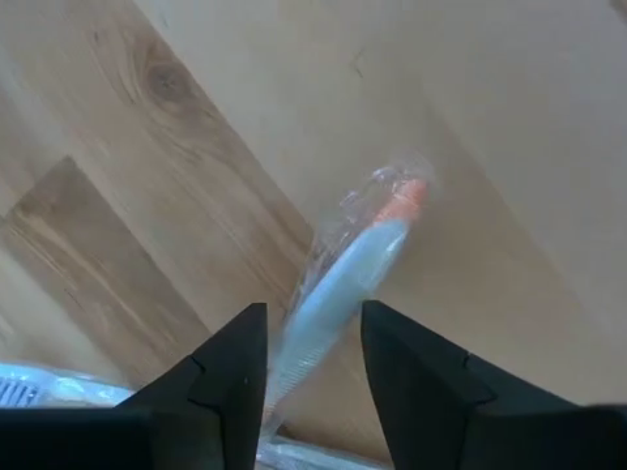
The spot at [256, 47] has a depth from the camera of 11 centimetres.
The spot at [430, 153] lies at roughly 11 centimetres from the camera.
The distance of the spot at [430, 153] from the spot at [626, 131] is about 5 centimetres.
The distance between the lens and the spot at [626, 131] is 11 centimetres.
